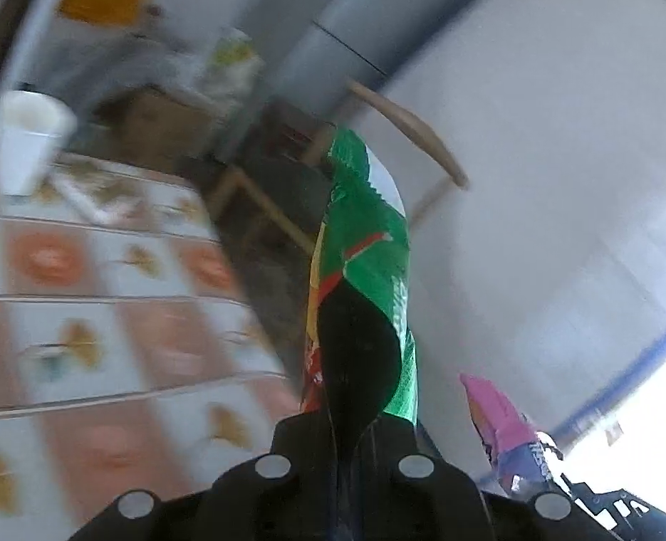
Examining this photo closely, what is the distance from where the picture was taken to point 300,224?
3.138ft

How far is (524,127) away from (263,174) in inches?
37.53

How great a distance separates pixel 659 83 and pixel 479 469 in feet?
4.784

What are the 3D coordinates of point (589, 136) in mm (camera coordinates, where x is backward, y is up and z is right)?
(-1231, 452, 851)

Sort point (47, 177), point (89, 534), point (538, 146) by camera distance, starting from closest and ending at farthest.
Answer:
1. point (89, 534)
2. point (47, 177)
3. point (538, 146)

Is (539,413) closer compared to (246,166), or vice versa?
(246,166)

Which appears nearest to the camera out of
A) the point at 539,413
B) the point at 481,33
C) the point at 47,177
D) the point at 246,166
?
the point at 47,177

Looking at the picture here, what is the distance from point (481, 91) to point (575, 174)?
507mm

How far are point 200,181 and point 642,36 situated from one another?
1796 mm

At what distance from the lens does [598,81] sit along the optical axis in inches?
48.56

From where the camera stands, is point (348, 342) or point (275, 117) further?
point (275, 117)

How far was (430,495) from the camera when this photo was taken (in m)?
0.069

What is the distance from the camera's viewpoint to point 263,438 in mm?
348

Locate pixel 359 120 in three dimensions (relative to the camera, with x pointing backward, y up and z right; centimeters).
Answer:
(-183.4, 65.5, 11.2)

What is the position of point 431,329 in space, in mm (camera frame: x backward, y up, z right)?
(-1448, -201, 332)

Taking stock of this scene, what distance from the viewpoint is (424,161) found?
1594 mm

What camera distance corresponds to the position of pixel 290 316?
1.413 m

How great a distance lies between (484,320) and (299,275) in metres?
0.693

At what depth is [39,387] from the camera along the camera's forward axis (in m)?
0.244

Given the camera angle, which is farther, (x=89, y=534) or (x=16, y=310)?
(x=16, y=310)

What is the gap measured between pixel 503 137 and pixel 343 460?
1548 mm

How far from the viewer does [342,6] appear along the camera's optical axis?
1.522 metres

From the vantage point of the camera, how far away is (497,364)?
1291 millimetres
